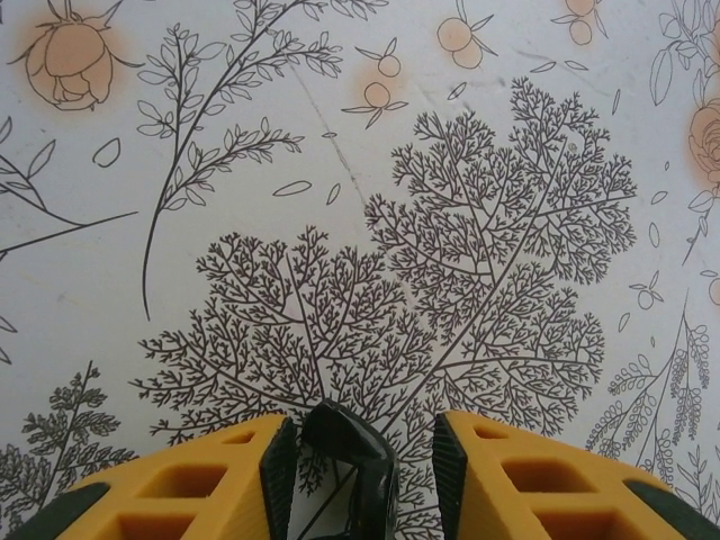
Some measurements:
From the lens, the point at <285, 50> is about 10.5cm away.
In the real scene, the point at <465, 209> and the point at <155, 198> are separated by 7.4cm, point to point.
Looking through the camera, the point at <465, 209> is about 11.5cm away.
distance from the point at <285, 50> to the point at <417, 366> is roughly 8.2cm
